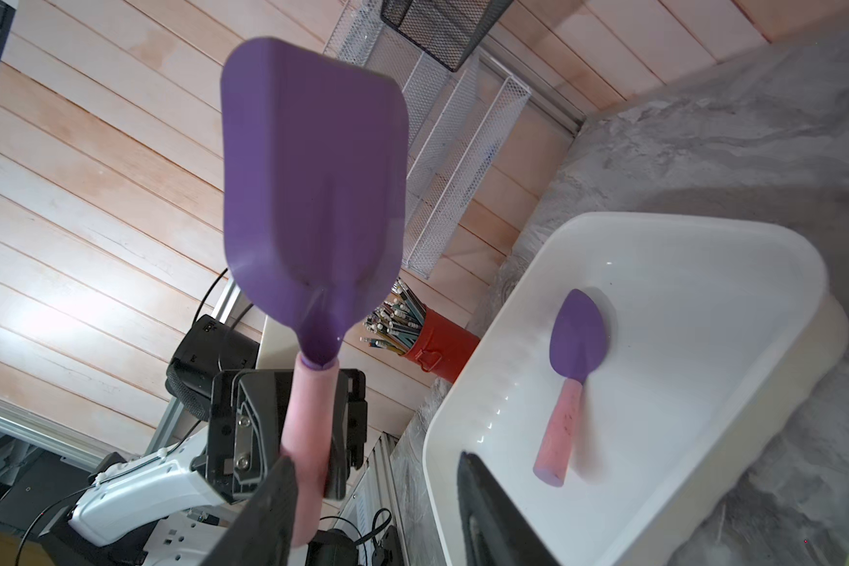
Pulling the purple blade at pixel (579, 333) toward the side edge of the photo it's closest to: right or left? right
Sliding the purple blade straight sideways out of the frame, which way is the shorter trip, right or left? right
